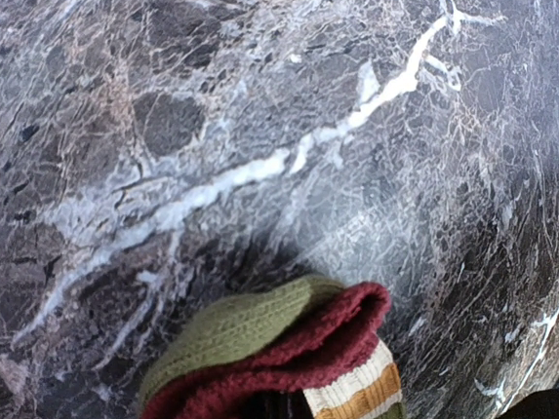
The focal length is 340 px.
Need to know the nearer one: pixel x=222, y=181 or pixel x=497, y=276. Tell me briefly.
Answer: Comparing pixel x=222, y=181 with pixel x=497, y=276, the nearer to the camera is pixel x=222, y=181.
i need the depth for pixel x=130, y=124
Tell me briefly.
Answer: Pixel x=130, y=124 appears at a camera distance of 7.3 centimetres.
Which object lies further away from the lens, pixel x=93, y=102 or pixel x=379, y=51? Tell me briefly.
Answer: Seen from the camera, of pixel x=93, y=102 and pixel x=379, y=51 the further one is pixel x=379, y=51.
